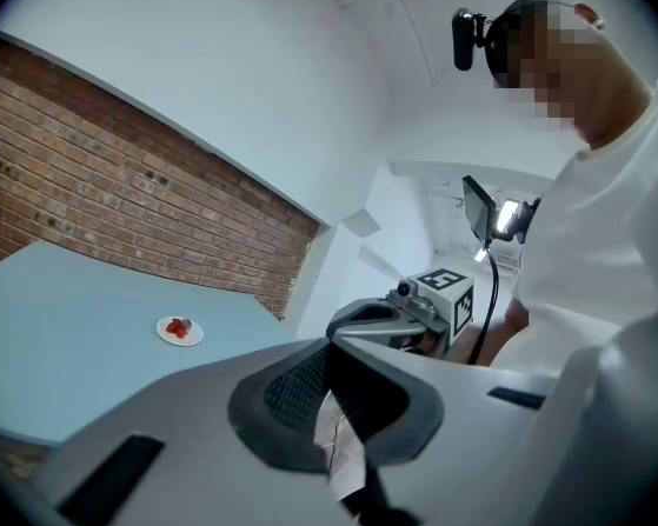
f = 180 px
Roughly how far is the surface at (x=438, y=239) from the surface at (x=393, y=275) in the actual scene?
249.9 centimeters

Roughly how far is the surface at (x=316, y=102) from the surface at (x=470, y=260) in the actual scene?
551.4 centimeters

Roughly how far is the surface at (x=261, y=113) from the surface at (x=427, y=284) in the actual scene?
101.1 centimeters

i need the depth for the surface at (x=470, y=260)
435.3 centimeters

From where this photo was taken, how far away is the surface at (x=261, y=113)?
68.3 centimeters

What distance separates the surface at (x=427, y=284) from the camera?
21.6 centimeters

